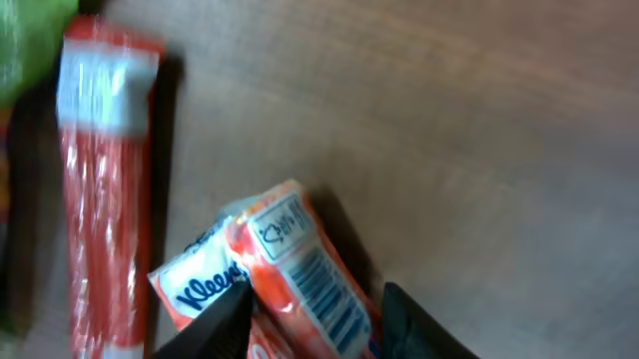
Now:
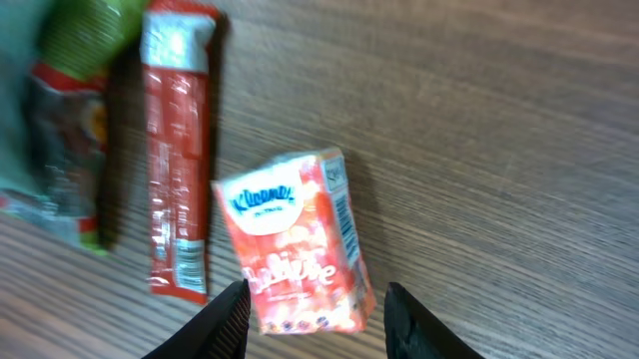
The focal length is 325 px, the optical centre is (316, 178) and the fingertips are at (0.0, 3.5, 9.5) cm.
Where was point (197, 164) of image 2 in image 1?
[133, 260]
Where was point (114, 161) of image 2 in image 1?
[22, 229]
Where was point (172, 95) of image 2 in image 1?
[96, 170]
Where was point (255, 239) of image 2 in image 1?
out of view
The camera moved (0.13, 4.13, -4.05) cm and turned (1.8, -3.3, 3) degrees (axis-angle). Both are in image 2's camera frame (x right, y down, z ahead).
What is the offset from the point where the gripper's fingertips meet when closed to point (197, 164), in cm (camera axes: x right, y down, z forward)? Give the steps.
Same point in image 1: (133, 260)
Lens distortion: small
Without the rotation = (133, 260) rotated by (-1.8, 3.3, -3) degrees = (160, 277)
Disparity in y = 277 - 164 = 113 px
Pixels from centre = 277 - 178 = 99 px
Depth = (focal length * move down - pixels from centre * move ahead) / disparity = (325 * 4.13 - 99 * (-4.05)) / 113 = (1342.25 - (-400.95)) / 113 = 1743.2 / 113 = 15.4 cm
Right of the camera = (x - centre x) * depth / focal length = (197 - 316) * 15.4 / 325 = -5.6 cm
Down from the camera = (y - centre y) * depth / focal length = (164 - 178) * 15.4 / 325 = -0.7 cm
From the fingertips = (right, down, depth) - fingertips = (-5.6, -0.7, 15.4) - (0.0, 3.5, 9.5) = (-5.6, -4.2, 5.9) cm
Between the fingers? no
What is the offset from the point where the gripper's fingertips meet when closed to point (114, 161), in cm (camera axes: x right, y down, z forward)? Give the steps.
Same point in image 1: (22, 229)
Lens distortion: small
Without the rotation = (22, 229) rotated by (-1.8, 3.3, -3) degrees = (56, 251)
Disparity in y = 251 - 161 = 90 px
Pixels from centre = 251 - 178 = 73 px
Depth = (focal length * move down - pixels from centre * move ahead) / disparity = (325 * 4.13 - 73 * (-4.05)) / 90 = (1342.25 - (-295.65)) / 90 = 1637.9 / 90 = 18.2 cm
Right of the camera = (x - centre x) * depth / focal length = (114 - 316) * 18.2 / 325 = -11.3 cm
Down from the camera = (y - centre y) * depth / focal length = (161 - 178) * 18.2 / 325 = -1.0 cm
From the fingertips = (right, down, depth) - fingertips = (-11.3, -1.0, 18.2) - (0.0, 3.5, 9.5) = (-11.3, -4.5, 8.7) cm
Between the fingers? no
